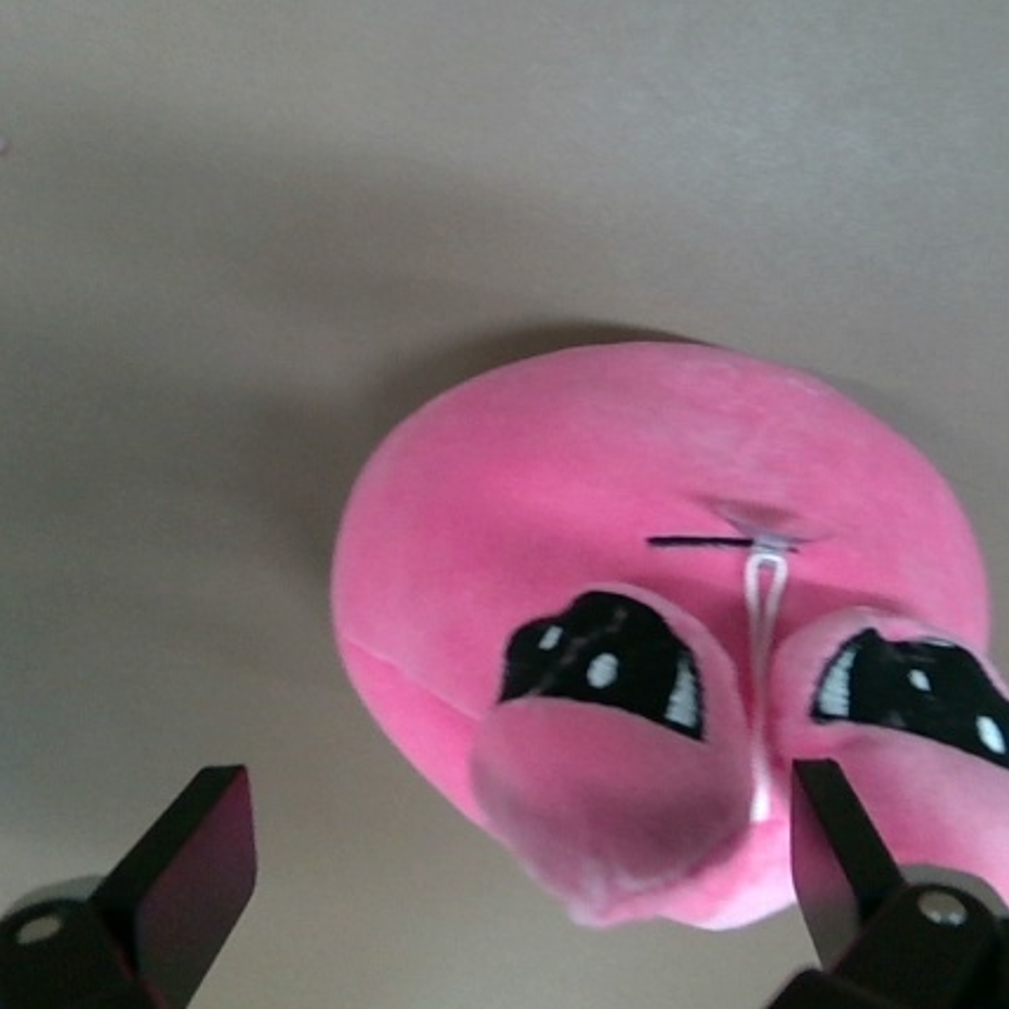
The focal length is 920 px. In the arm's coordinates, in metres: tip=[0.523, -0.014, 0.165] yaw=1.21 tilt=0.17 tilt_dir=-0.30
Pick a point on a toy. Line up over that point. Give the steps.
Toy: pixel (642, 574)
Spot straight below the gripper: (523, 779)
Offset right in the image ≈ 0.024 m
Offset up in the image ≈ 0.024 m
Image right, in the arm's axes = (cos(yaw), sin(yaw)) = (cos(1.21), sin(1.21)) = (0.353, 0.936)
Image up, in the arm's axes = (-sin(yaw), cos(yaw)) = (-0.936, 0.353)
Move = offset right × image right + offset up × image up = 0.024 × (0.353, 0.936) + 0.024 × (-0.936, 0.353) = (-0.014, 0.031) m
Goal = tip + move = (0.523, -0.014) + (-0.014, 0.031) = (0.509, 0.017) m
Length of the move = √((-0.014)² + 0.031²) = 0.034 m
Already lined up (within 0.02 m)? 0.034 ≥ 0.02, so no
